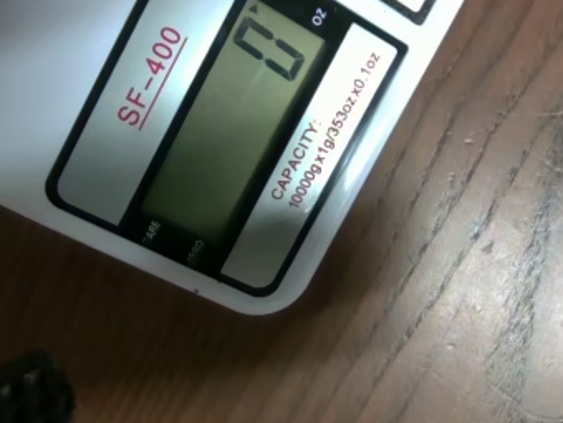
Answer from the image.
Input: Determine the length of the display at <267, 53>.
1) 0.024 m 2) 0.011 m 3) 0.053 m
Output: 3
